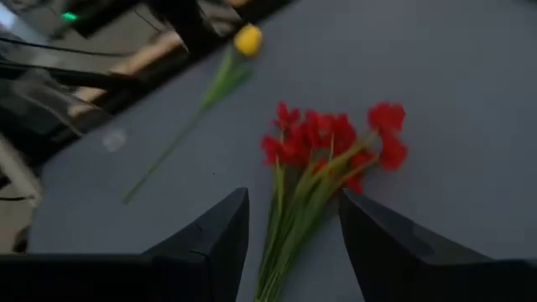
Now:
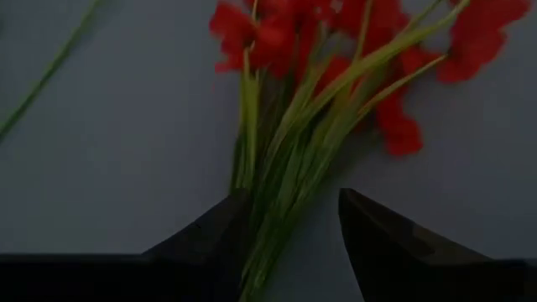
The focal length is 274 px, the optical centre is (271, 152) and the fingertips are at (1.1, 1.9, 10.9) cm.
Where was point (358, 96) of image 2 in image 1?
[333, 178]
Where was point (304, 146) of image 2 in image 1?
[305, 204]
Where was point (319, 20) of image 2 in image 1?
[311, 143]
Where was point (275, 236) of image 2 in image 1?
[288, 260]
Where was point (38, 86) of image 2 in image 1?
[155, 165]
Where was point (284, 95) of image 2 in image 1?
[297, 178]
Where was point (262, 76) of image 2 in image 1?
[288, 167]
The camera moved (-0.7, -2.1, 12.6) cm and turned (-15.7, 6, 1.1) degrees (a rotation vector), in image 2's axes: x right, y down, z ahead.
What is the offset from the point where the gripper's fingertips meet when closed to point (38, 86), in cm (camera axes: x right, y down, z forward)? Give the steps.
Same point in image 1: (155, 165)
Lens distortion: small
Without the rotation = (155, 165) rotated by (15.7, -6, -1.1) degrees = (115, 90)
Shift in x = 115 - 38 = 77 px
Pixels from centre = 115 - 271 = -156 px
Depth = (focal length * move right - pixels from centre * move ahead) / shift = (274 * (-0.7) - (-156) * 12.6) / 77 = (-191.8 - (-1965.6)) / 77 = 1773.8 / 77 = 23.0 cm
Right of the camera: about -19.9 cm
Down from the camera: about -5.6 cm
Offset = (right, down, depth) - fingertips = (-19.9, -5.6, 23.0) - (1.1, 1.9, 10.9) = (-21.0, -7.5, 12.1) cm
Between the fingers? no
